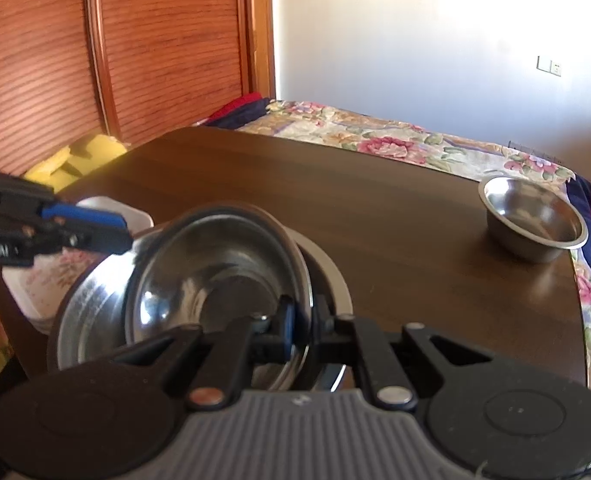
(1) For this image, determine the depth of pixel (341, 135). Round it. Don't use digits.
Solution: Forty-nine inches.
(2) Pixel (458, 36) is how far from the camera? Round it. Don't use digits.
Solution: Fifty-eight inches.
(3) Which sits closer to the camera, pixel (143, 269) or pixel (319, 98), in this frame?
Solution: Pixel (143, 269).
